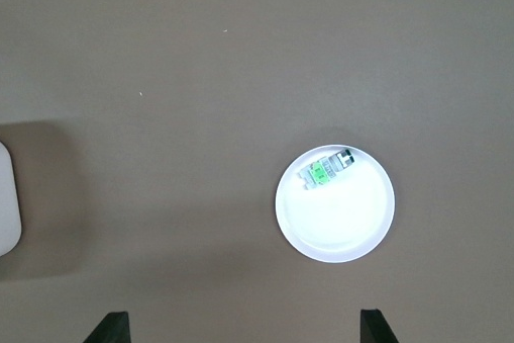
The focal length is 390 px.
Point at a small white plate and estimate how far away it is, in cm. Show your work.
Pixel: (336, 222)
Endpoints: (276, 203), (394, 203)
Size in the image = 394 − 276 = 118 px
True size ≈ 18.5 cm
Depth = focal length × true size / size in the image = 390 × 18.5 / 118 = 61.1 cm
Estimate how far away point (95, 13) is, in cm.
61.7
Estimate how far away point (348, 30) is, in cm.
60.4
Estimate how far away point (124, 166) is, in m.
0.633
